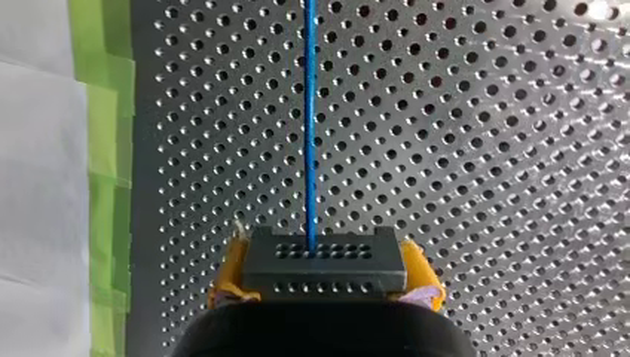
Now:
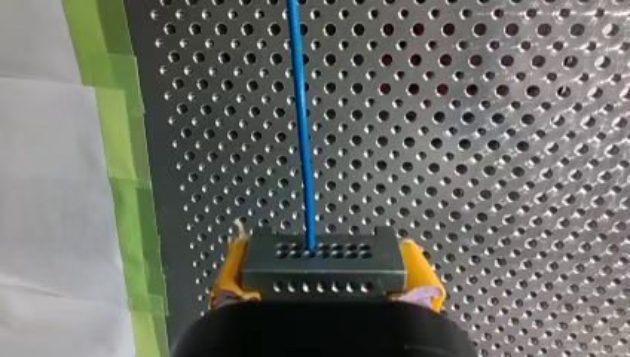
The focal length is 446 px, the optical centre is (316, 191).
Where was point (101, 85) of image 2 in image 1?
[94, 83]
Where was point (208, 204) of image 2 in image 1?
[185, 210]
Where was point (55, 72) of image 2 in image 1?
[48, 63]
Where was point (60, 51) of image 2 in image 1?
[56, 44]
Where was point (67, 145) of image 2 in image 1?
[49, 135]
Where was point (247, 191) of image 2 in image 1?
[226, 202]
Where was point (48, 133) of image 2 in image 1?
[31, 120]
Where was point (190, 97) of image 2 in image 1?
[183, 107]
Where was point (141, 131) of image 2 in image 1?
[128, 132]
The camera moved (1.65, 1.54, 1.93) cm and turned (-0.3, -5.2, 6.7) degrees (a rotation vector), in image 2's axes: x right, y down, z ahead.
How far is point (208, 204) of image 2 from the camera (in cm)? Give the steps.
In image 1: (185, 210)
Lens distortion: small
Corrected for the turn = (185, 210) rotated by (0.3, 5.2, -6.7) degrees = (231, 220)
Parallax in x = 231 - 208 = 23 px
Pixels from centre = 231 - 316 = -85 px
Depth = (focal length × move right - pixels from centre × move ahead) / parallax = (446 × 1.65 - (-85) × 1.93) / 23 = (735.9 - (-164.05)) / 23 = 899.95 / 23 = 39.1 cm
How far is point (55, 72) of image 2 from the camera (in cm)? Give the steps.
In image 1: (48, 63)
Lens distortion: small
Corrected for the turn = (48, 63) rotated by (0.3, 5.2, -6.7) degrees = (88, 95)
Parallax in x = 88 - 55 = 33 px
Pixels from centre = 88 - 316 = -228 px
Depth = (focal length × move right - pixels from centre × move ahead) / parallax = (446 × 1.65 - (-228) × 1.93) / 33 = (735.9 - (-440.04)) / 33 = 1175.94 / 33 = 35.6 cm
